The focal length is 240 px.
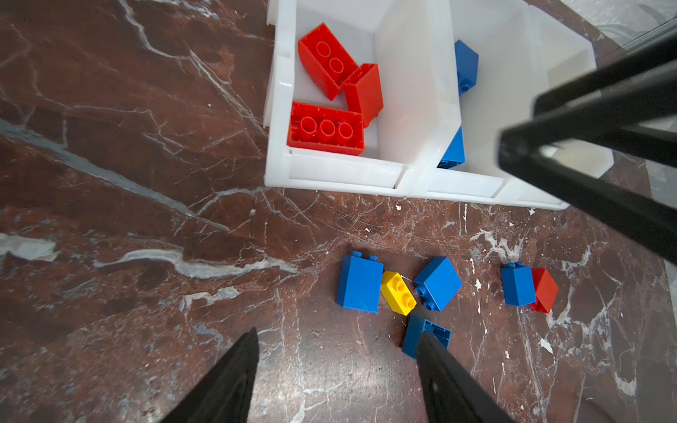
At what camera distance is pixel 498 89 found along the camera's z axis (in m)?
0.249

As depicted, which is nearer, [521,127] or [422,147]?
[521,127]

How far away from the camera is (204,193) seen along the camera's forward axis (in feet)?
0.567

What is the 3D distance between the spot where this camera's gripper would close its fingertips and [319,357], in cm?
11.0

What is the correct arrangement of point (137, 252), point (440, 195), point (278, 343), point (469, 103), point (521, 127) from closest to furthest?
1. point (521, 127)
2. point (137, 252)
3. point (278, 343)
4. point (440, 195)
5. point (469, 103)

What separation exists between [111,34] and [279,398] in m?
0.269

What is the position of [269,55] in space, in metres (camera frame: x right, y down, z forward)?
(-0.059, -0.127, 0.207)

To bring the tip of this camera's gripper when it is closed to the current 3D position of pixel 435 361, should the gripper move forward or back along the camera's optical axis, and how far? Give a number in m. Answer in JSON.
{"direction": "back", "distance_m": 0.018}

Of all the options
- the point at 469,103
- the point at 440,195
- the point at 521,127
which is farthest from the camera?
the point at 469,103

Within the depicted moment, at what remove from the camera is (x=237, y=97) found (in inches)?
7.54

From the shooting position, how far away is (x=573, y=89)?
12.2 centimetres

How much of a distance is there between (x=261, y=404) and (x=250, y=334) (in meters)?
0.116

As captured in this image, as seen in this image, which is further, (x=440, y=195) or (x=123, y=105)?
(x=440, y=195)

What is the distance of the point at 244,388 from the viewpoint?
8.4cm

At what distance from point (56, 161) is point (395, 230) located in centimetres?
24.9

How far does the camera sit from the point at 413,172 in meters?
0.189

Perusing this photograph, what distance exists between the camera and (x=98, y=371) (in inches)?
5.45

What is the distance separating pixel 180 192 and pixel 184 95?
6.9 centimetres

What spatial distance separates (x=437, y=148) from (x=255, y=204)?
14.4 centimetres

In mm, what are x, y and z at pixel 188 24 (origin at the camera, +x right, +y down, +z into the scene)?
(-115, -136, 185)

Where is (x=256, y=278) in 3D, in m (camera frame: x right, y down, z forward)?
(-0.060, 0.048, 0.178)

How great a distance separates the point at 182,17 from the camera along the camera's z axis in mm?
184

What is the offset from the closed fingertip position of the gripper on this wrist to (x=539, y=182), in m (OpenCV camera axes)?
(0.082, -0.061, 0.000)

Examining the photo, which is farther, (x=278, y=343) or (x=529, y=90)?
(x=529, y=90)

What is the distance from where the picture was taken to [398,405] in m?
0.207

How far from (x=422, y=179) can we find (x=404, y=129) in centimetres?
4.3

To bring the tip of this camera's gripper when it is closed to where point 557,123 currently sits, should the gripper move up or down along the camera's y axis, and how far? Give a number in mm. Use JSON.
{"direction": "up", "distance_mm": 79}
